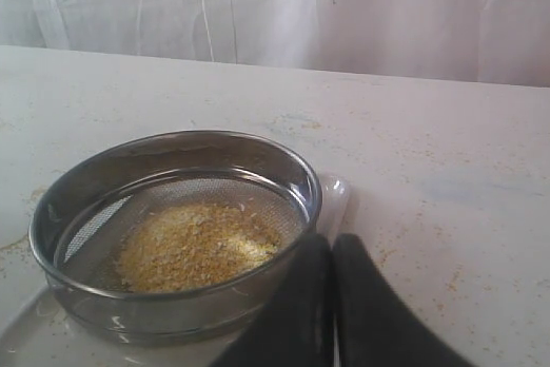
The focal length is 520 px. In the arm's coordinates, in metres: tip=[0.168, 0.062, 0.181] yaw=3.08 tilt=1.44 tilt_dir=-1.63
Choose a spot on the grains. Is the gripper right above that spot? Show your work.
Grains: pixel (197, 245)
Where the gripper would land: below the picture
Error right in the picture ≈ -0.092 m
Error up in the picture ≈ 0.213 m
Picture right, in the arm's axes = (cos(yaw), sin(yaw)) = (cos(3.08), sin(3.08)) = (-0.998, 0.062)
Picture up, in the arm's axes = (-sin(yaw), cos(yaw)) = (-0.062, -0.998)
Move = error right × picture right + error up × picture up = -0.092 × (-0.998, 0.062) + 0.213 × (-0.062, -0.998) = (0.079, -0.218) m
Goal = tip + move = (0.168, 0.062) + (0.079, -0.218) = (0.247, -0.156) m
Distance to move = √(0.079² + (-0.218)²) = 0.232 m
Lined up (within 0.02 m)? 0.232 ≥ 0.02, so no
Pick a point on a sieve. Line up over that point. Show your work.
Sieve: pixel (176, 211)
Where the gripper would land: below the picture
Error right in the picture ≈ -0.122 m
Error up in the picture ≈ 0.266 m
Picture right, in the arm's axes = (cos(yaw), sin(yaw)) = (cos(3.08), sin(3.08)) = (-0.998, 0.062)
Picture up, in the arm's axes = (-sin(yaw), cos(yaw)) = (-0.062, -0.998)
Move = error right × picture right + error up × picture up = -0.122 × (-0.998, 0.062) + 0.266 × (-0.062, -0.998) = (0.105, -0.273) m
Goal = tip + move = (0.168, 0.062) + (0.105, -0.273) = (0.273, -0.211) m
Distance to move = √(0.105² + (-0.273)²) = 0.292 m
Lined up already (within 0.02 m)? 0.292 ≥ 0.02, so no
